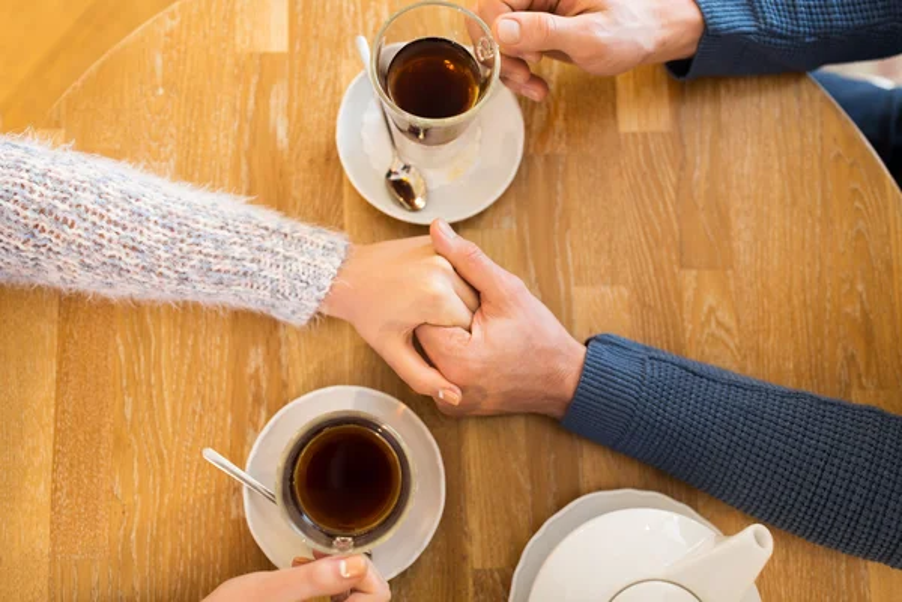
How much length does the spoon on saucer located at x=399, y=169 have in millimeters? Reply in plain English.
Probably 135 millimetres.
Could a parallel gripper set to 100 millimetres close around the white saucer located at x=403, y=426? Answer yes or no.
No.
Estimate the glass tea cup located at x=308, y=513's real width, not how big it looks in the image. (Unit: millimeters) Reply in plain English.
Somewhere near 90 millimetres.
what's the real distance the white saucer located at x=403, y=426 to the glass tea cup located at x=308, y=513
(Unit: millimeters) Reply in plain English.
Approximately 92 millimetres.
